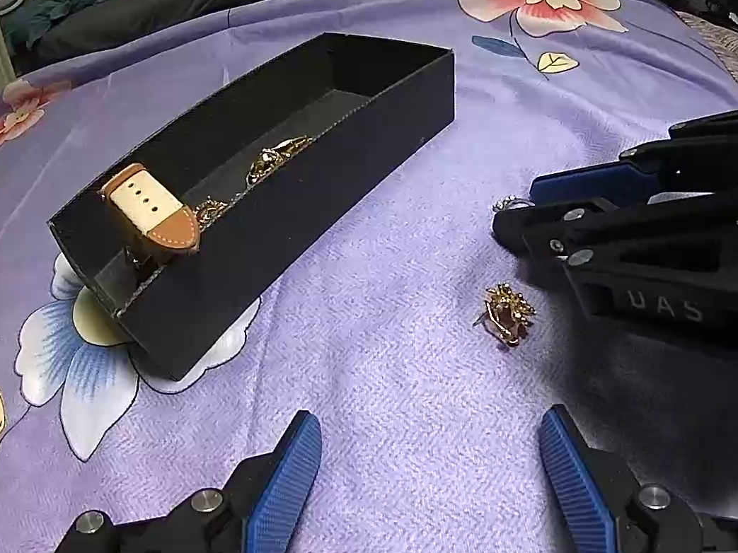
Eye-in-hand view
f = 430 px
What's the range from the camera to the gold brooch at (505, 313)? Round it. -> It's roughly 14 centimeters from the lens.
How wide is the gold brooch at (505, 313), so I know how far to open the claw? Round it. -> The gold brooch at (505, 313): about 2 centimeters.
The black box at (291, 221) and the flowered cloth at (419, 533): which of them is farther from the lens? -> The black box lies farther out.
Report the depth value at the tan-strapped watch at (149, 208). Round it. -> It's 11 centimeters away.
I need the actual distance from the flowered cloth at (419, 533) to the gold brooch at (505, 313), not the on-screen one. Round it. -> Roughly 8 centimeters.
